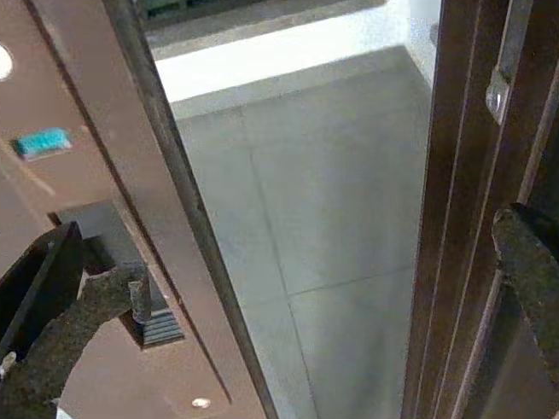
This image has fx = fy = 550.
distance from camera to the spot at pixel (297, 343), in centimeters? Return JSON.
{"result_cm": 125.5}

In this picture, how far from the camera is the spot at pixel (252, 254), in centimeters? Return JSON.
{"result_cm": 142.3}

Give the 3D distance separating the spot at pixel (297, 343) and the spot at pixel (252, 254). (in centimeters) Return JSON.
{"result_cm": 27.8}

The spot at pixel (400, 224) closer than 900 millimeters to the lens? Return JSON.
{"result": false}

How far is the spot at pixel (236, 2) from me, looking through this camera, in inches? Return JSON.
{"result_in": 71.0}

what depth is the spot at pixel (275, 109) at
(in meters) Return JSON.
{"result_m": 1.742}

